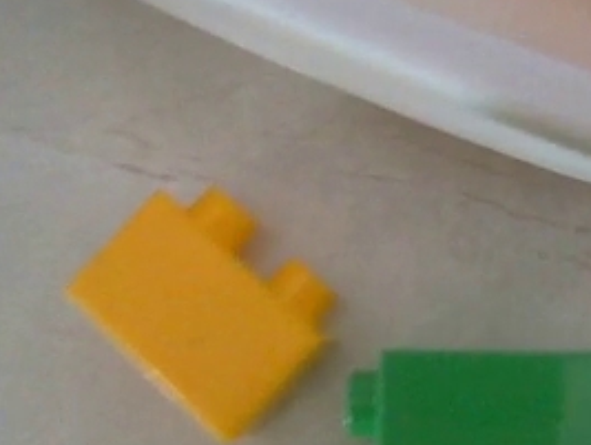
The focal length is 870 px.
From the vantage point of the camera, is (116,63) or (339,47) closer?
(339,47)

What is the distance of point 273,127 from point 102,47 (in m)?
0.030

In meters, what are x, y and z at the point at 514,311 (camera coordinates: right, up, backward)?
(0.033, -0.013, -0.128)

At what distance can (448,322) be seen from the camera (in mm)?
130

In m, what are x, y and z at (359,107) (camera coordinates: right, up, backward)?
(0.010, 0.018, -0.137)

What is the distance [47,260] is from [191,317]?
32 millimetres

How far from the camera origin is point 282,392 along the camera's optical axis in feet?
0.399

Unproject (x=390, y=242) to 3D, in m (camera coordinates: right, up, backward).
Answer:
(0.015, -0.003, -0.133)

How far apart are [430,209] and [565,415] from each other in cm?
3.8

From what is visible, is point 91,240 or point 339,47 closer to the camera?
point 339,47

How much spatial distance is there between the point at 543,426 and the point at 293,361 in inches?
1.36

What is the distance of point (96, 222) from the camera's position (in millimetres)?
142

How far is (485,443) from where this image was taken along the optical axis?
0.368ft

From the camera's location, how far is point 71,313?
0.460ft

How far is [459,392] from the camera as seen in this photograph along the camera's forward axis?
0.114 metres

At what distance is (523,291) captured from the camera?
0.129m

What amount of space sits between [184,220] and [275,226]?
0.017m

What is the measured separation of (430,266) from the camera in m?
0.132

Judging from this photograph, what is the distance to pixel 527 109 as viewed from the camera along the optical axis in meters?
0.068

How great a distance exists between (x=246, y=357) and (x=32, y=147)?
5.2 cm
